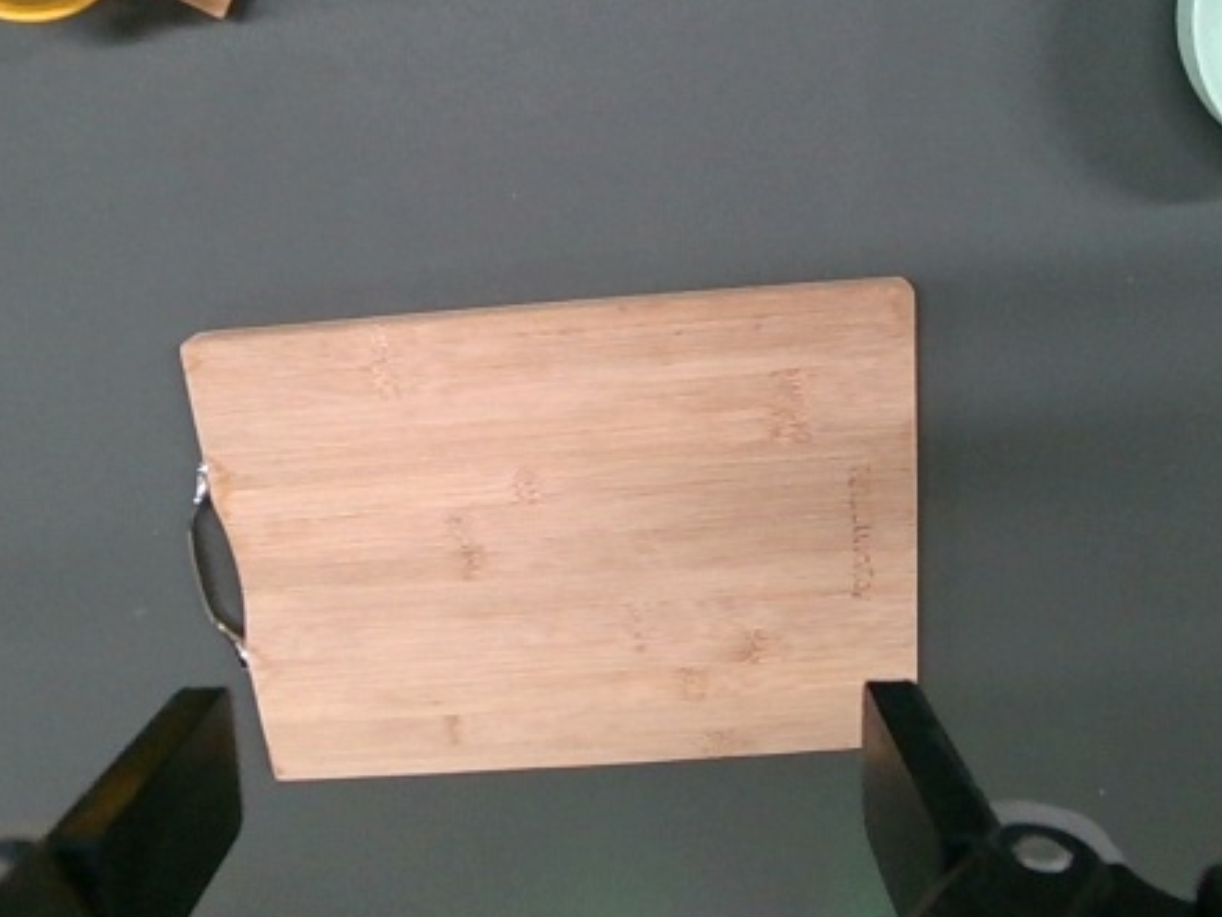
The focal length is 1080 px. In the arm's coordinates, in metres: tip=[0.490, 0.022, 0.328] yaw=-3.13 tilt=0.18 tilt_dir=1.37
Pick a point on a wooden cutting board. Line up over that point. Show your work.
Wooden cutting board: pixel (602, 530)
Going straight down, the gripper lands at: (624, 298)
Error right in the image ≈ -0.012 m
Error up in the image ≈ -0.113 m
Image right, in the arm's axes = (cos(yaw), sin(yaw)) = (cos(-3.13), sin(-3.13)) = (-1.000, -0.012)
Image up, in the arm's axes = (-sin(yaw), cos(yaw)) = (0.012, -1.000)
Move = error right × image right + error up × image up = -0.012 × (-1.000, -0.012) + (-0.113) × (0.012, -1.000) = (0.011, 0.113) m
New position = tip + move = (0.490, 0.022) + (0.011, 0.113) = (0.501, 0.135) m
Distance to move = √(0.011² + 0.113²) = 0.114 m
Lined up to begin with (within 0.02 m)? 0.114 ≥ 0.02, so no
